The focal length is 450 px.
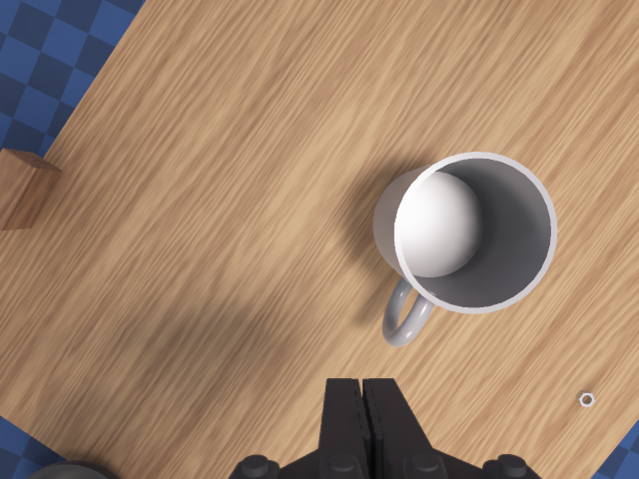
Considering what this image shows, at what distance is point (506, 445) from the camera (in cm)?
32.4

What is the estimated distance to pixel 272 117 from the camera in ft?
1.00

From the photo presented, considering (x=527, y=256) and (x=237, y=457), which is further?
(x=237, y=457)

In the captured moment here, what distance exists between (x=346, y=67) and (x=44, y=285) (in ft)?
0.85

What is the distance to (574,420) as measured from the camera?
1.056 ft

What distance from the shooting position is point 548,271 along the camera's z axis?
31.3 cm

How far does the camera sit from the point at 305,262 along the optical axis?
1.031ft

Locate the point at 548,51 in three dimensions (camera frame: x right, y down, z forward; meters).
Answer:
(0.153, -0.126, 0.301)

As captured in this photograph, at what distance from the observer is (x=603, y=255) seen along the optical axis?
312 mm

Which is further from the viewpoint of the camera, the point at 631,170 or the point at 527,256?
the point at 631,170

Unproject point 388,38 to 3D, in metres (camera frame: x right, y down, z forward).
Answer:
(0.046, -0.134, 0.301)

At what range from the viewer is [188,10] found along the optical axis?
301 millimetres

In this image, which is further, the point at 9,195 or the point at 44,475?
the point at 44,475

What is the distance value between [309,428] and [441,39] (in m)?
0.28

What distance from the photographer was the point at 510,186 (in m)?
0.24

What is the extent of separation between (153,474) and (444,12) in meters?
0.38

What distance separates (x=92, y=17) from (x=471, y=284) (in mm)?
302

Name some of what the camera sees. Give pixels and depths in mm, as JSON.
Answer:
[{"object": "nut", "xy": [587, 401], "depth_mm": 318}, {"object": "mug", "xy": [462, 238], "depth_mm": 308}, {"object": "block", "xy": [24, 188], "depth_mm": 281}]
